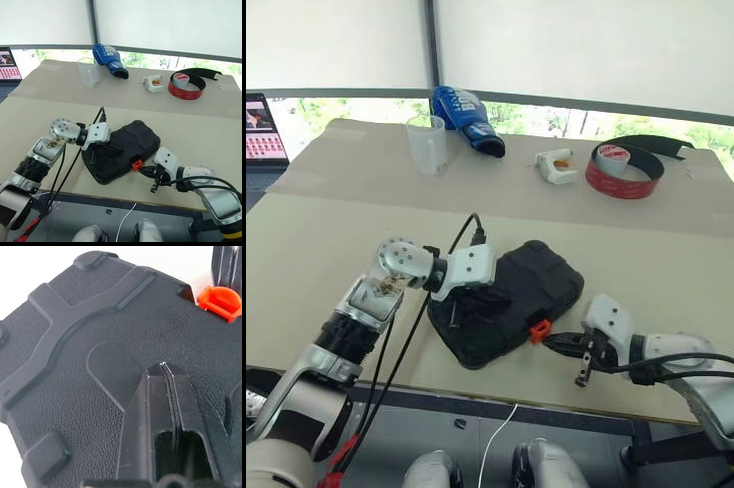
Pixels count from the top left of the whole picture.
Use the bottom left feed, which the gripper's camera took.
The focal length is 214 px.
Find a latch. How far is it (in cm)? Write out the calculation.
Position in the image: (221, 301)
Endpoints: (217, 314), (230, 289)
Apparent size = √((230 - 217)² + (314 - 289)²) = 28 px
True size ≈ 1.7 cm
Distance from the camera = focal length · true size / apparent size = 214 · 1.7 / 28 = 13.0 cm
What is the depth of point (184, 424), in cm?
5.9
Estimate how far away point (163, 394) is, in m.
0.069
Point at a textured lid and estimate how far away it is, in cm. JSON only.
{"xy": [108, 326], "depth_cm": 14.0}
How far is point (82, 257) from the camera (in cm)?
17.1
